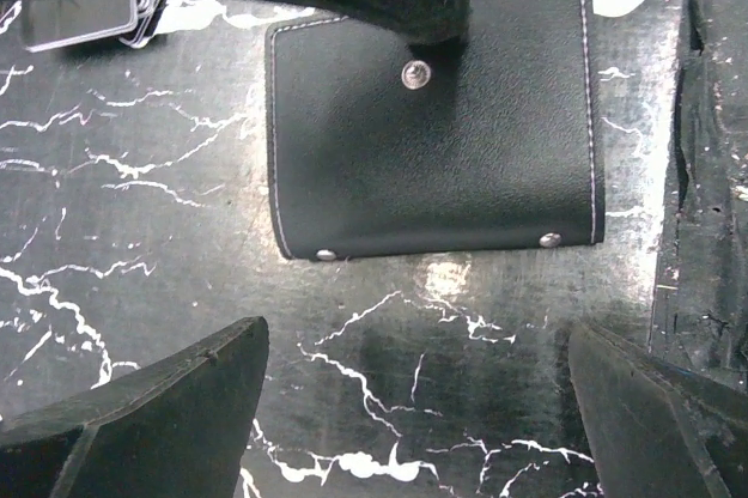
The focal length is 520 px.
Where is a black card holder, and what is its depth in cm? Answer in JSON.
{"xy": [445, 166], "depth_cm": 15.6}
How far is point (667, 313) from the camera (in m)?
0.173
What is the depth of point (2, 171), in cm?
22.4
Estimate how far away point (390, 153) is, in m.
0.160
